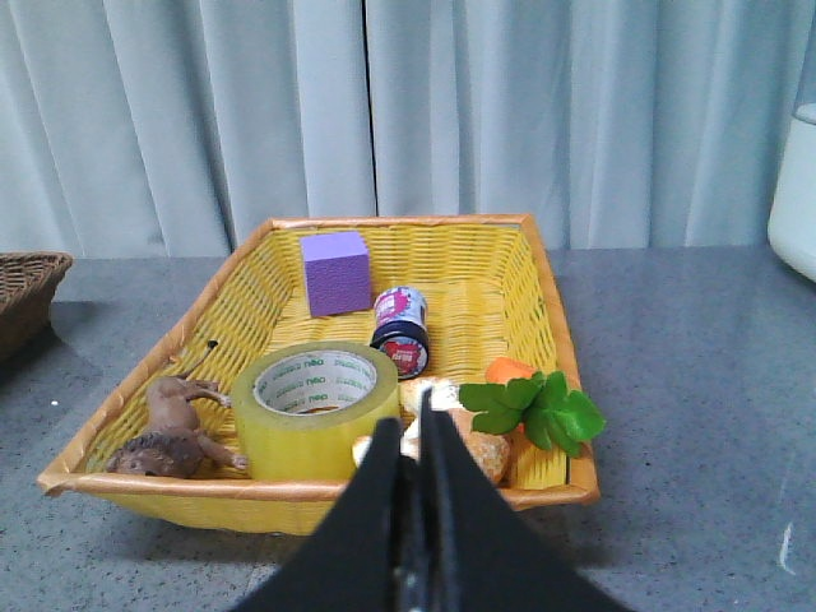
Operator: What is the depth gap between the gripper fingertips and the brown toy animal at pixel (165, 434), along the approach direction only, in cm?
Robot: 22.5 cm.
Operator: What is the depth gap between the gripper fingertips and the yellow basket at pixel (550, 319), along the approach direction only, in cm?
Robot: 32.3 cm.
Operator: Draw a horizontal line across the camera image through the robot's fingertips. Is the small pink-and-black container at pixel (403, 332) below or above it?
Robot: Above.
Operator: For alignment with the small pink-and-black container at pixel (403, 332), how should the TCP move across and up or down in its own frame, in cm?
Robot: Left: 0.6 cm, then down: 13.1 cm.
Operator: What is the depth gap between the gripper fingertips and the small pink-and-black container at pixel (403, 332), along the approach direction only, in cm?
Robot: 35.0 cm.
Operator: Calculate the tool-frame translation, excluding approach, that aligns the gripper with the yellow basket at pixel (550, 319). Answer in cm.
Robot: Right: 10.1 cm, then down: 10.8 cm.
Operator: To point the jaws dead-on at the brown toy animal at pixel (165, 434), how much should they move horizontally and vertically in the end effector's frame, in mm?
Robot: Left: 148 mm, then down: 142 mm.
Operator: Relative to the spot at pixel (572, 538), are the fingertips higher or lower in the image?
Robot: Higher.
